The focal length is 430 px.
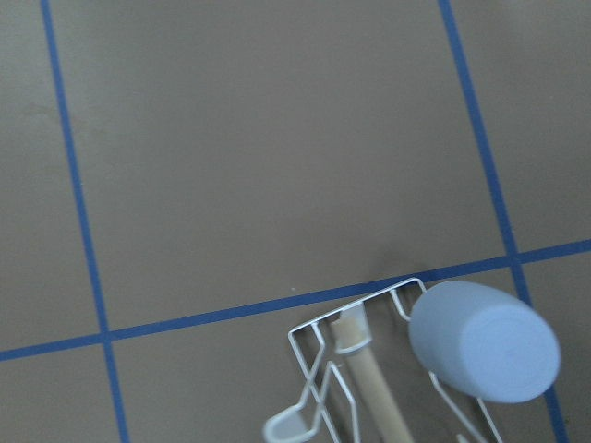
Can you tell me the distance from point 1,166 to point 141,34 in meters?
0.217

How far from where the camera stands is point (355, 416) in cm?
40.8

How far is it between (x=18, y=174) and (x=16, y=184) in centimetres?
1.1

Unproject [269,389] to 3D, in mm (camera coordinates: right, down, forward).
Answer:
(-26, 163, 422)

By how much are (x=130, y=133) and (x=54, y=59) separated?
5.09 inches

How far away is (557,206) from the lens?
0.392 m

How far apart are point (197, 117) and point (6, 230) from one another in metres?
0.250

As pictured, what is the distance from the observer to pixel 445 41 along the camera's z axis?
1.360 feet

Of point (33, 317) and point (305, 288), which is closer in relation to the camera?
point (305, 288)

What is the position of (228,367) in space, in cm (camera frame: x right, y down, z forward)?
(-6.7, 14.5, 43.0)

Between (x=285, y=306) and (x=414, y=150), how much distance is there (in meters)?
0.197

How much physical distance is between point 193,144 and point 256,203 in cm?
9.2

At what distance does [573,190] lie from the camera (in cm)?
39.1

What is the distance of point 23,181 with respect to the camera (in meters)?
0.475

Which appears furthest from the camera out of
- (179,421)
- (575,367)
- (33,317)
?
(33,317)

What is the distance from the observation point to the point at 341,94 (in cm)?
42.7

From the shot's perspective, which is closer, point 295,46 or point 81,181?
point 295,46

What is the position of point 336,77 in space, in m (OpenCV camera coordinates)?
(0.041, -0.146, 0.429)

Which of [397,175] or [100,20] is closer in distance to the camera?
[397,175]

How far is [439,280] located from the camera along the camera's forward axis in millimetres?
404

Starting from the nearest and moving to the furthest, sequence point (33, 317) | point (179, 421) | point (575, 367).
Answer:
point (575, 367)
point (179, 421)
point (33, 317)

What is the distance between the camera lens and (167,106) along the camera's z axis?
1.490 ft

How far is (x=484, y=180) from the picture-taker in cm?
40.3
